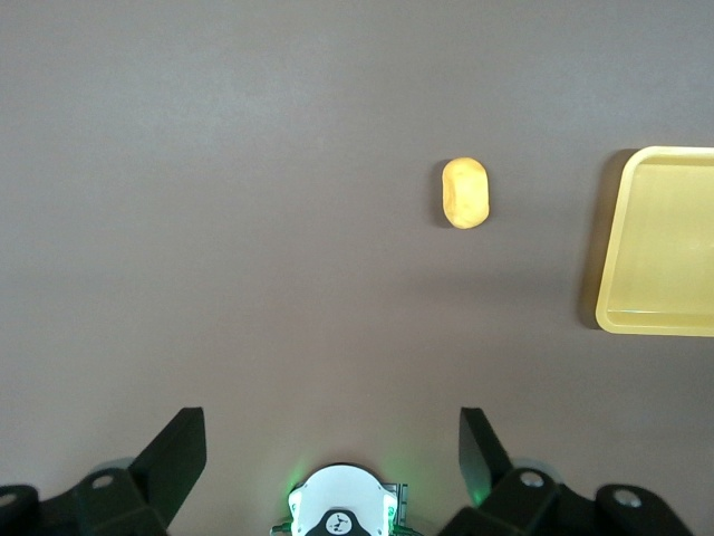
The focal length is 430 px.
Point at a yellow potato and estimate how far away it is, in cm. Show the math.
Position in the image: (464, 178)
Endpoints: (464, 157), (467, 228)
Span in pixels = sqrt((467 - 464)^2 + (228 - 157)^2) = 71 px
Actual span ≈ 8.9 cm
Depth = focal length * actual span / span in pixels = 430 * 8.9 / 71 = 53.9 cm
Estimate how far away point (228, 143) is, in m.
0.580
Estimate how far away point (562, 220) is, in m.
0.593
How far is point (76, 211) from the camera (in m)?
0.614
